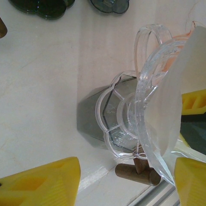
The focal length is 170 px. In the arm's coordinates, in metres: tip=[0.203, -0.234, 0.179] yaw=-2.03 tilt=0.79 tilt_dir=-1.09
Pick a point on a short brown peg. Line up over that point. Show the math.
Short brown peg: pixel (135, 173)
Where the gripper would land: (67, 145)
Gap right in the picture ≈ 0.070 m
Gap up in the picture ≈ -0.033 m
Picture right, in the arm's axes = (cos(yaw), sin(yaw)) = (cos(-2.03), sin(-2.03)) = (-0.443, -0.896)
Picture up, in the arm's axes = (-sin(yaw), cos(yaw)) = (0.896, -0.443)
Move = gap right × picture right + gap up × picture up = 0.070 × (-0.443, -0.896) + (-0.033) × (0.896, -0.443) = (-0.061, -0.048) m
Goal = tip + move = (0.203, -0.234) + (-0.061, -0.048) = (0.142, -0.282) m
Length of the move = √((-0.061)² + (-0.048)²) = 0.078 m
Lined up to begin with (within 0.02 m)? 0.078 ≥ 0.02, so no
